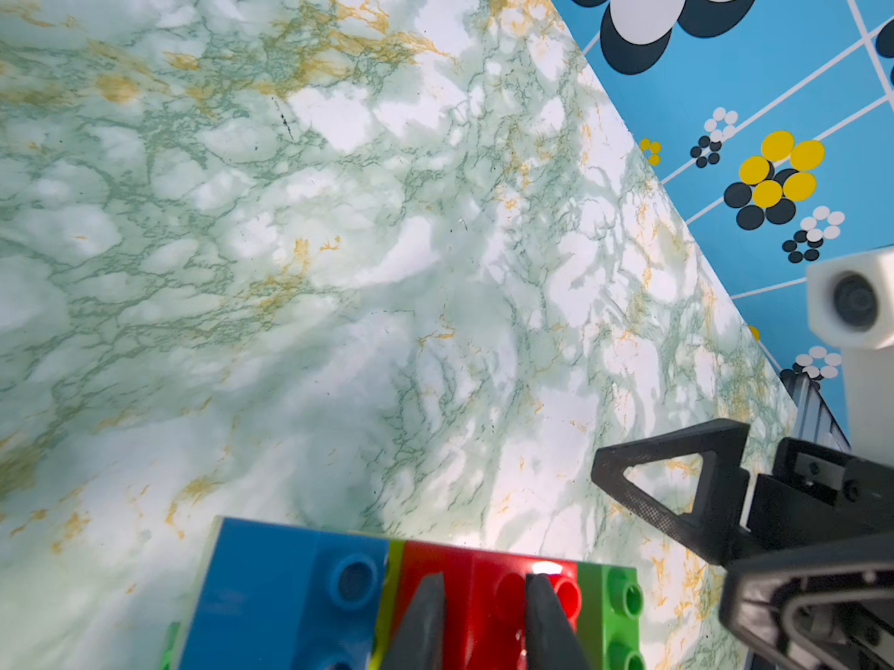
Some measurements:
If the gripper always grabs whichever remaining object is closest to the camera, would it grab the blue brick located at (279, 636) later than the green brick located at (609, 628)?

no

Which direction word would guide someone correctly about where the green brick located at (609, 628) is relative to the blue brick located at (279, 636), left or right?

right

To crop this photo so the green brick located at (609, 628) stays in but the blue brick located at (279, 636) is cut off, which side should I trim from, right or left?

left

